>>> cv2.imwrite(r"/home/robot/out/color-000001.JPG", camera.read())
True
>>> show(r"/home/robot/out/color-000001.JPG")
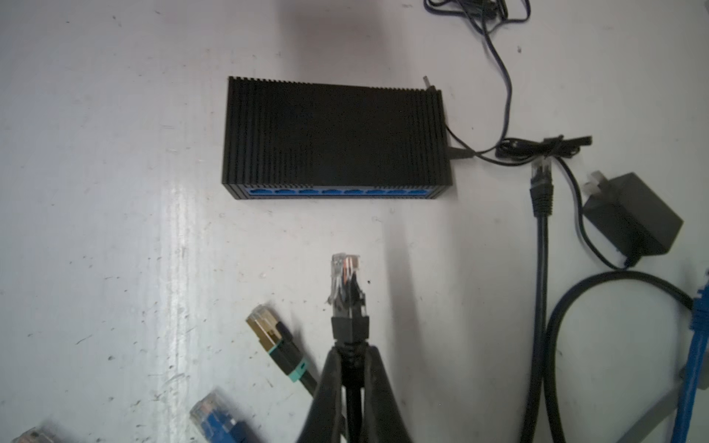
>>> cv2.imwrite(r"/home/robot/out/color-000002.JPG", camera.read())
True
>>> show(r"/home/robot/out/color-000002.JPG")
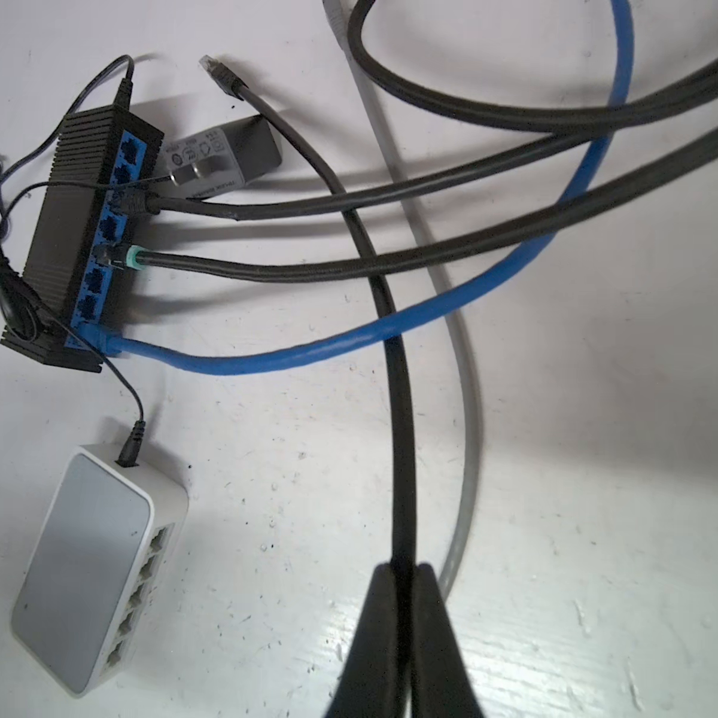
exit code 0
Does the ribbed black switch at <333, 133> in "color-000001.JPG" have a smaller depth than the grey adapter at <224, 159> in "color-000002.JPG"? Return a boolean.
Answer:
true
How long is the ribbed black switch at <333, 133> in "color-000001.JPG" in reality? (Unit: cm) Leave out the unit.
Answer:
13.9
